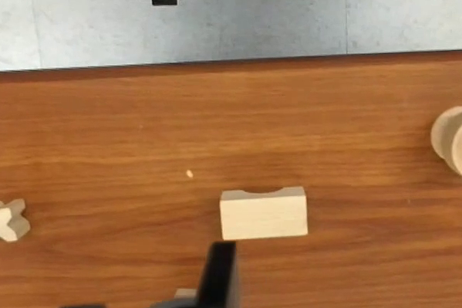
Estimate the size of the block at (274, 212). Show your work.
Actual span ≈ 5.9 cm
Edges: (221, 216), (306, 211)
Apparent span = √((306 - 221)² + (216 - 211)²) = 85 px
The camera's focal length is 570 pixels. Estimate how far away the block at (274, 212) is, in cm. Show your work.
Depth = focal length · actual span / apparent span = 570 · 5.9 / 85 = 39.6 cm
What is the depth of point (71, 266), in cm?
42.7
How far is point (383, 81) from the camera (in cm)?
39.9
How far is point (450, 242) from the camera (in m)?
0.43
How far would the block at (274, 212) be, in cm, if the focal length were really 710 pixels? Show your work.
Depth = focal length · actual span / apparent span = 710 · 5.9 / 85 = 49.3 cm
